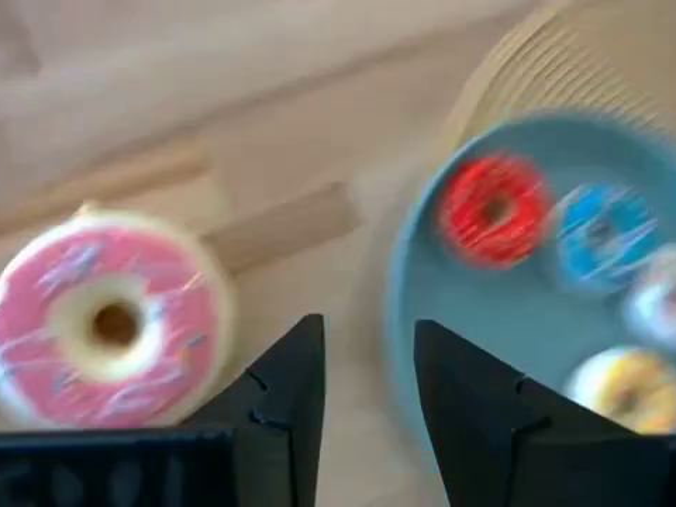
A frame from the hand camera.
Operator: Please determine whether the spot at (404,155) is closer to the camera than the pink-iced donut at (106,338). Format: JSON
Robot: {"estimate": false}
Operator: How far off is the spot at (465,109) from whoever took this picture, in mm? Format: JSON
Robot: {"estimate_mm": 222}
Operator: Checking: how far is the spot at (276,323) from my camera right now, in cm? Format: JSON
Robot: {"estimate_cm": 19.4}
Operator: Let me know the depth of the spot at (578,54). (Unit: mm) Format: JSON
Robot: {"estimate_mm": 238}
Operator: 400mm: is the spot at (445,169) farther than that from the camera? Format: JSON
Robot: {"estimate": false}
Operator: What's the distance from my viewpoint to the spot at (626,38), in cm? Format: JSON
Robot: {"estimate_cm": 24.5}
